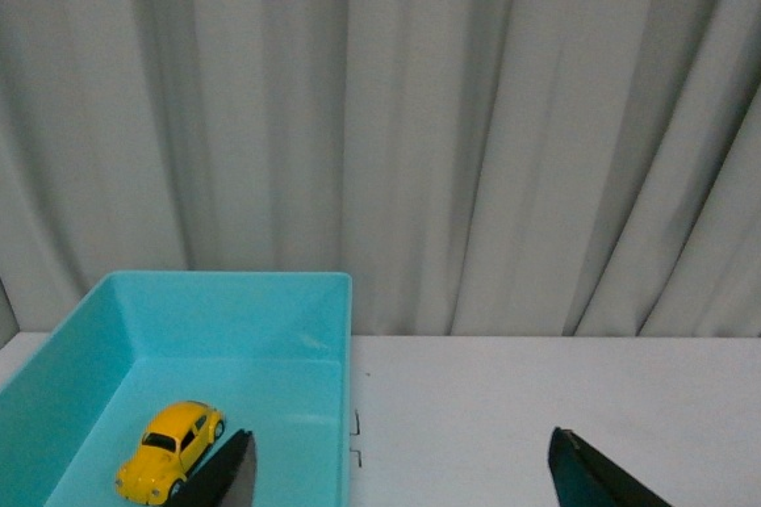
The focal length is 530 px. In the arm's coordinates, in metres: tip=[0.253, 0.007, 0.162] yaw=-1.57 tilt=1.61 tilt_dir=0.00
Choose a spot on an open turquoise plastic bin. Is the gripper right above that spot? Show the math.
Open turquoise plastic bin: at (322, 296)
Going straight down, the gripper lands: below the image
Gap right in the image ≈ -0.027 m
Gap up in the image ≈ 0.393 m
Image right, in the arm's axes = (cos(yaw), sin(yaw)) = (cos(-1.57), sin(-1.57)) = (0.001, -1.000)
Image up, in the arm's axes = (-sin(yaw), cos(yaw)) = (1.000, 0.001)
Move = gap right × image right + gap up × image up = -0.027 × (0.001, -1.000) + 0.393 × (1.000, 0.001) = (0.393, 0.027) m
New position = tip + move = (0.253, 0.007) + (0.393, 0.027) = (0.646, 0.034) m
Distance to move = √(0.393² + 0.027²) = 0.394 m
Lined up (within 0.02 m)? 0.394 ≥ 0.02, so no
